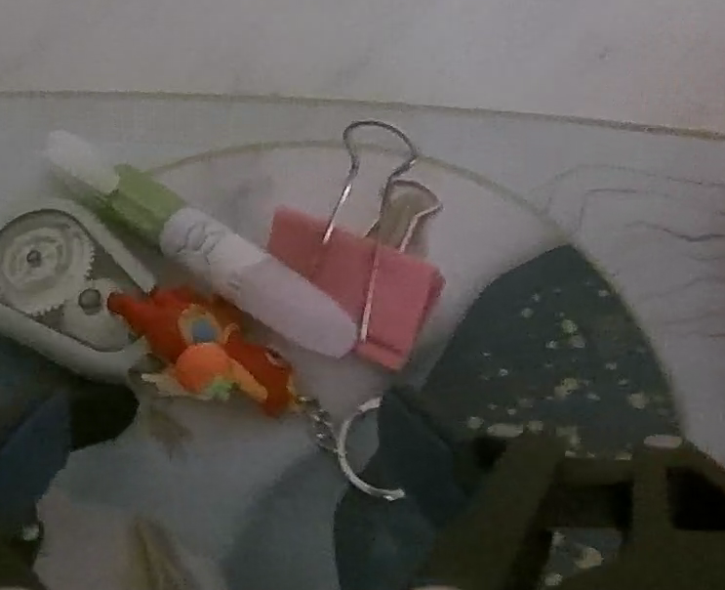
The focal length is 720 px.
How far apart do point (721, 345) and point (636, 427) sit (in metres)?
0.043

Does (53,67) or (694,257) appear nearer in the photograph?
(694,257)

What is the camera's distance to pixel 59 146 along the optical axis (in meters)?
0.235

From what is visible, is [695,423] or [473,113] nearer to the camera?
[695,423]

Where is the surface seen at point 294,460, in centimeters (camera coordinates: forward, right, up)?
(19.8, -1.8, -4.6)

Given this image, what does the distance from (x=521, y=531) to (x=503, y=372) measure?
0.455 ft

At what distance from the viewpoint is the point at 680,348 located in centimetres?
21.3

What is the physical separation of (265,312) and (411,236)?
6.2 cm

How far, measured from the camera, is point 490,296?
0.222m

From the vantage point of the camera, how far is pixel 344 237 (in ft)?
0.670

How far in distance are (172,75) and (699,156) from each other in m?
0.210

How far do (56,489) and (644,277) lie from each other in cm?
19.3

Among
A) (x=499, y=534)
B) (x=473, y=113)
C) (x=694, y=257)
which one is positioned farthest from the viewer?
(x=473, y=113)

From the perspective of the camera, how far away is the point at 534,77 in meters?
0.270

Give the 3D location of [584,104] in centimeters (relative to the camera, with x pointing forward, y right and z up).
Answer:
(26.2, 8.6, 7.0)

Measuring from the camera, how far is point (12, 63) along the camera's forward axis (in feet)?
0.943

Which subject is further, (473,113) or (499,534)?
(473,113)

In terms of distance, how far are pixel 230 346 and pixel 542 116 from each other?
5.76 inches

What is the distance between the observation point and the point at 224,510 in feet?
0.627

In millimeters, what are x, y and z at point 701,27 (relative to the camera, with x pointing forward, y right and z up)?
(284, 156, 112)

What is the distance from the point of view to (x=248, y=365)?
19.2 centimetres

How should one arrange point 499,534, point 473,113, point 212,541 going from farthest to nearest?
point 473,113, point 212,541, point 499,534

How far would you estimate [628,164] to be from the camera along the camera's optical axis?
24.8 centimetres
